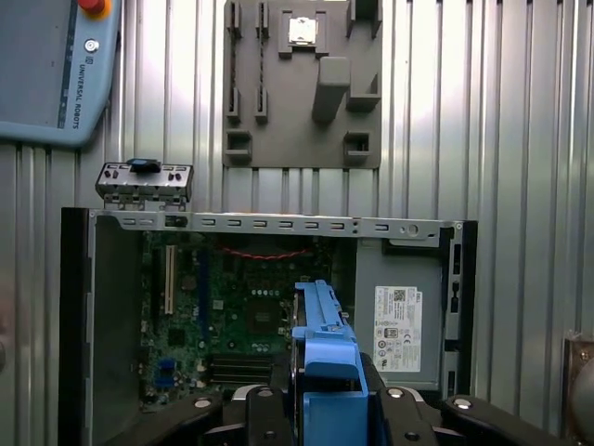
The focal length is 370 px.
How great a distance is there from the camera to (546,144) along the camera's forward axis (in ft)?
1.584

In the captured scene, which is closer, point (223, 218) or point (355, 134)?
point (223, 218)

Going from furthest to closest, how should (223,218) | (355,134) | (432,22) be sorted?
1. (432,22)
2. (355,134)
3. (223,218)

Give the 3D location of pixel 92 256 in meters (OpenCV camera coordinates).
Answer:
(-0.179, 0.025, 0.319)

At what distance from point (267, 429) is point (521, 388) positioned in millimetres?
528

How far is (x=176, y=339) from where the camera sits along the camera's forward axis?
0.468 m

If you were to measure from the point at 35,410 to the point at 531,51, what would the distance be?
0.822m

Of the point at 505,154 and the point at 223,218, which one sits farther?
the point at 505,154

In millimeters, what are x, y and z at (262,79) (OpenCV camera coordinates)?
(-45, -190, 468)

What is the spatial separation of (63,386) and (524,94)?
2.030ft

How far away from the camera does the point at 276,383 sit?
0.388ft

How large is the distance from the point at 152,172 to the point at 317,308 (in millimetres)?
248

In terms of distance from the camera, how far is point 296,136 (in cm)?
47.6

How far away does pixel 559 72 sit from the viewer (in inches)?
18.99

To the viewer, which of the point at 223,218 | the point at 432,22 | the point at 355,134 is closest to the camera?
the point at 223,218

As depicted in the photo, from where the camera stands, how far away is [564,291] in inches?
19.06

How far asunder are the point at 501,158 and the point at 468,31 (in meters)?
0.174

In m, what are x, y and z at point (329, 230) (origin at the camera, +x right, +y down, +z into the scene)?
(0.027, 0.002, 0.312)

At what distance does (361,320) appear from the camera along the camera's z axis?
12.96 inches

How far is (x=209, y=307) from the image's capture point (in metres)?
0.469

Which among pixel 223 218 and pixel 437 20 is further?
pixel 437 20

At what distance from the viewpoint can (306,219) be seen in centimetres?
31.2

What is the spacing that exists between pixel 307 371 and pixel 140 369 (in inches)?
16.63
